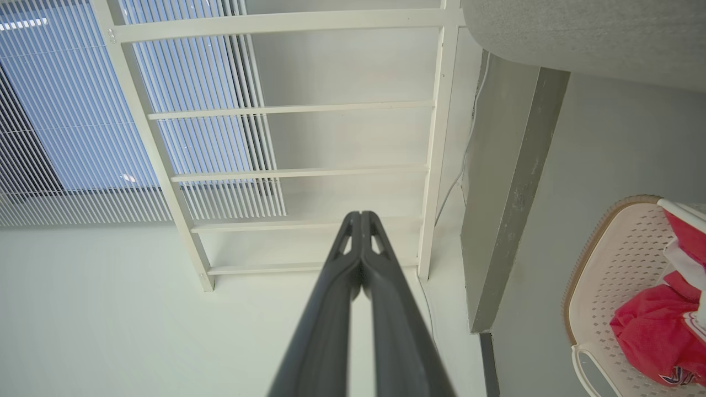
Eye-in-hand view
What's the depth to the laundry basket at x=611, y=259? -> 39.0 cm
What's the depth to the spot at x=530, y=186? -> 70.7 cm
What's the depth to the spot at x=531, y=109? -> 61.8 cm
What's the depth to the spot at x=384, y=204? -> 114.4 cm
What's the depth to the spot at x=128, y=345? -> 98.2 cm
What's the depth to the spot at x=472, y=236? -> 96.3 cm
